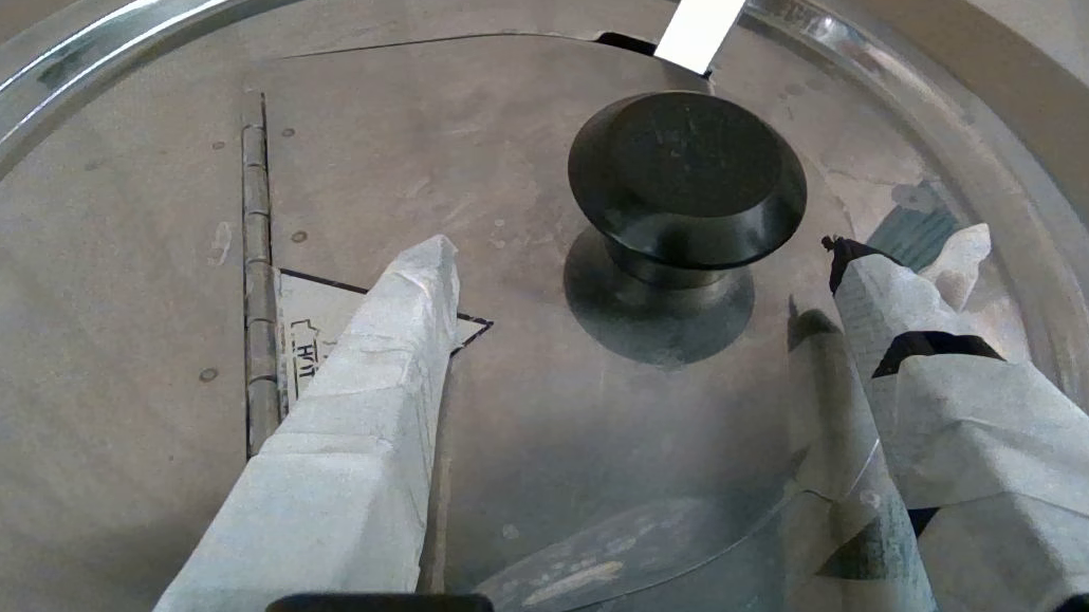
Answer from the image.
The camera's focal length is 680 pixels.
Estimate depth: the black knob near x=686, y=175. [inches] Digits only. 4.7
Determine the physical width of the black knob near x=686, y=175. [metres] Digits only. 0.040
